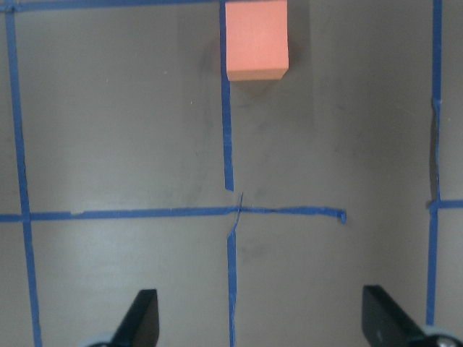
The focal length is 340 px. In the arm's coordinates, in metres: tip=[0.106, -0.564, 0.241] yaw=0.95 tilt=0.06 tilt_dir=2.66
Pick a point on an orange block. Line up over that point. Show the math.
Orange block: at (256, 23)
Going straight down, the gripper lands at: (247, 215)
Error right in the picture ≈ 0.012 m
Error up in the picture ≈ 0.195 m
Picture right, in the arm's axes = (cos(yaw), sin(yaw)) = (cos(0.95), sin(0.95)) = (0.582, 0.813)
Picture up, in the arm's axes = (-sin(yaw), cos(yaw)) = (-0.813, 0.582)
Move = error right × picture right + error up × picture up = 0.012 × (0.582, 0.813) + 0.195 × (-0.813, 0.582) = (-0.152, 0.123) m
Target = tip + move = (0.106, -0.564) + (-0.152, 0.123) = (-0.046, -0.441) m
Distance to move = √((-0.152)² + 0.123²) = 0.196 m
Lined up before moving (within 0.02 m)? 0.196 ≥ 0.02, so no
